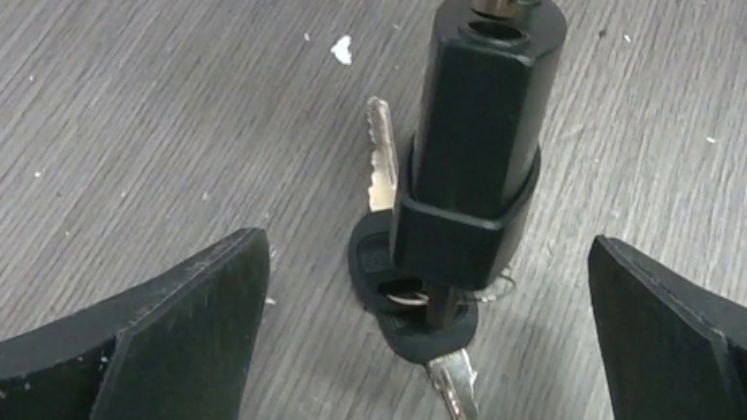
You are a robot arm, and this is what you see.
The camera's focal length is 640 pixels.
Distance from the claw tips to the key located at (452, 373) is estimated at 4 centimetres.
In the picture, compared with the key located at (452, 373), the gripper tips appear higher.
